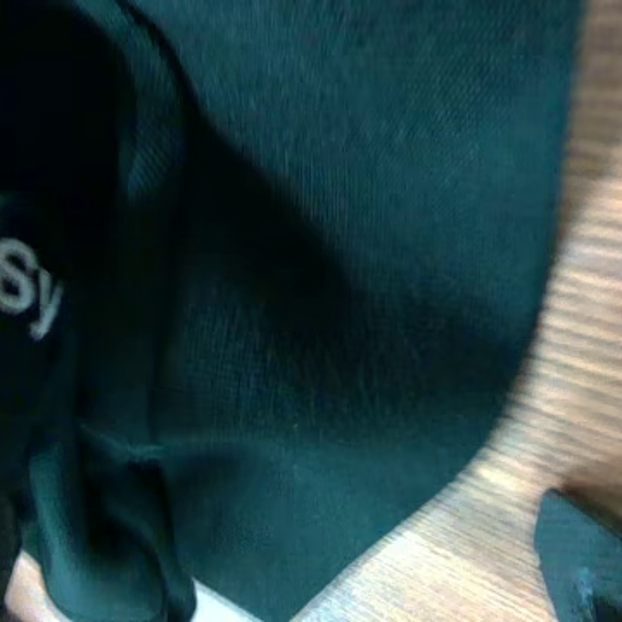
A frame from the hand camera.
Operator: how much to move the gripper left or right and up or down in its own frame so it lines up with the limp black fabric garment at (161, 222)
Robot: 2.3 cm left, then 4.3 cm up.
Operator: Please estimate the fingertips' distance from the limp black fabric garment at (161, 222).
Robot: About 5.6 cm.
